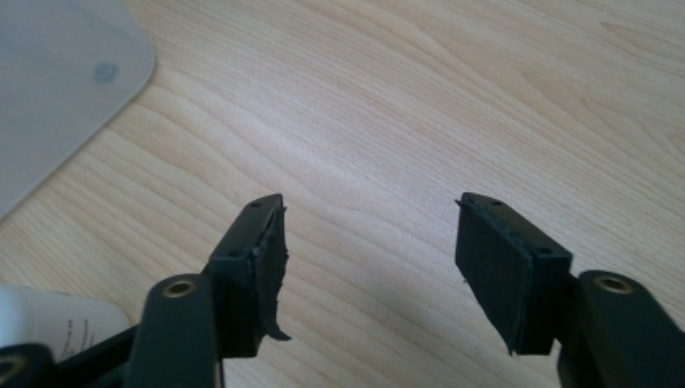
1. From where this photo was taken, how far away is pixel <401, 288>? No need to be exact.
around 14 cm
2. Give me the range from the camera to pixel <96, 126>. No need to be exact.
around 17 cm
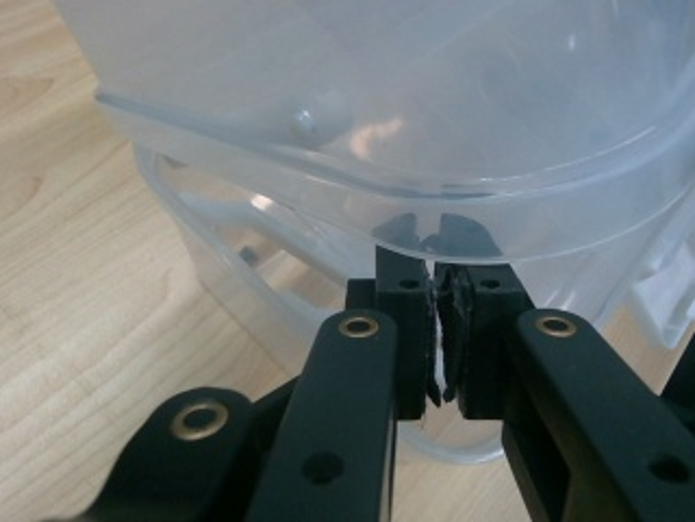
3. From where this photo was taken, how far away is pixel <650, 373>? No need to be exact.
around 28 cm
4. Give me the range from the camera to pixel <5, 48>. No need to be exact.
around 33 cm
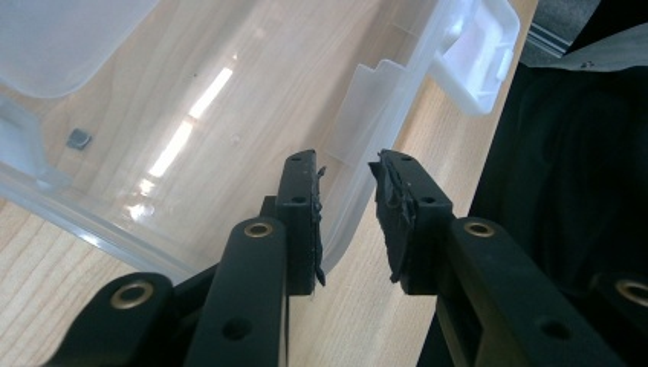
5. From where this photo was taken, how far away is pixel <119, 182>? No need to be exact.
around 19 cm
6. Give me the range from the camera to pixel <437, 22>. No need to be exact.
around 14 cm
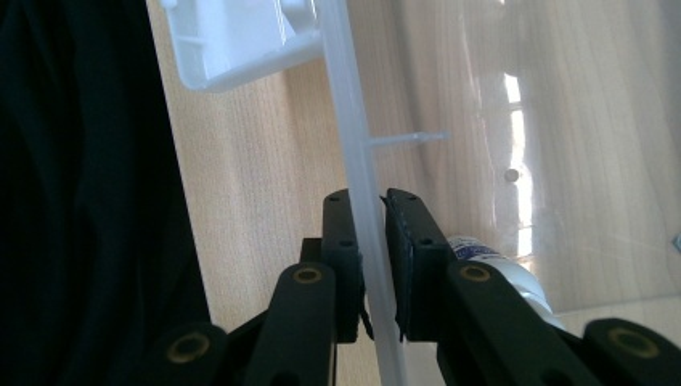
7. From where this photo was taken, how far away is pixel <98, 243>? No need to be exact.
around 18 cm
8. Give me the range from the camera to pixel <354, 23>. No need to be exact.
around 16 cm
